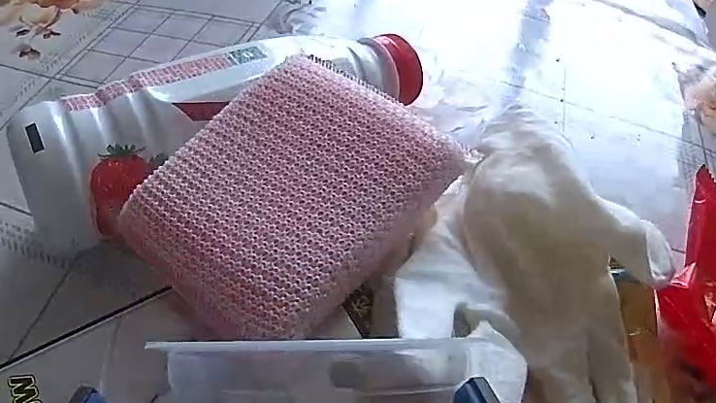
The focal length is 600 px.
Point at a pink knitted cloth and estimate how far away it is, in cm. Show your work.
Location: (308, 180)
Endpoints: (183, 297), (391, 99)
Apparent size = √((391 - 183)² + (297 - 99)²) = 287 px
Actual size ≈ 10.3 cm
Depth = focal length × actual size / apparent size = 600 × 10.3 / 287 = 21.5 cm
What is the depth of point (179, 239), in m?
0.196
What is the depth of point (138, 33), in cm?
37.7
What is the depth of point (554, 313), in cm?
18.9
